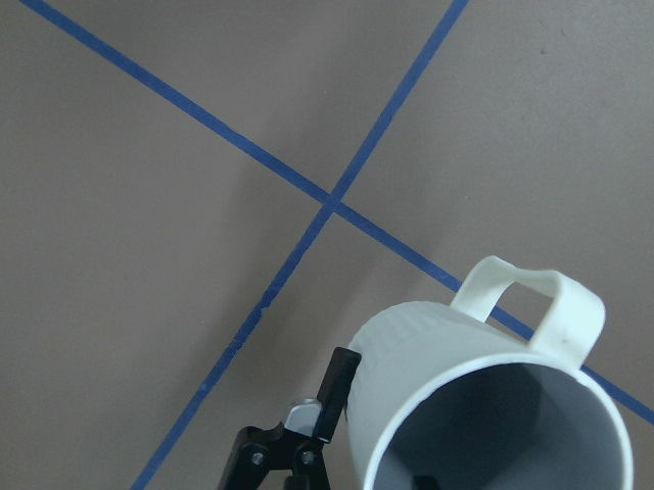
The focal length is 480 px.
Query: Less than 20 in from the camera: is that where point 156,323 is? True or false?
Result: true
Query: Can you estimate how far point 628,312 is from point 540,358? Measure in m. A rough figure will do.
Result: It's about 0.29 m.
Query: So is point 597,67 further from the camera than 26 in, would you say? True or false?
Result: false
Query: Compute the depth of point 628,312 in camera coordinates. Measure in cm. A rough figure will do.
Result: Looks like 39 cm.
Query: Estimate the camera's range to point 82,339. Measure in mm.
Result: I'd say 383 mm.
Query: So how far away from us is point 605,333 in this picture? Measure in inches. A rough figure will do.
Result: I'd estimate 15 in.
